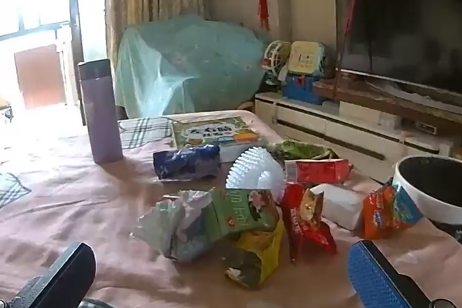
- Need depth of the purple flask @ (94, 74) from the camera.
(A) 26.3 centimeters
(B) 51.3 centimeters
(C) 100.2 centimeters
(D) 195.7 centimeters
- (B)
- Is the blue wrapper @ (185, 163) small enough across to fit a 10 centimeters opening?
(A) No
(B) Yes
- (B)
- What is the longest measurement of the blue wrapper @ (185, 163)?
(A) 19.2 centimeters
(B) 10.2 centimeters
- (B)
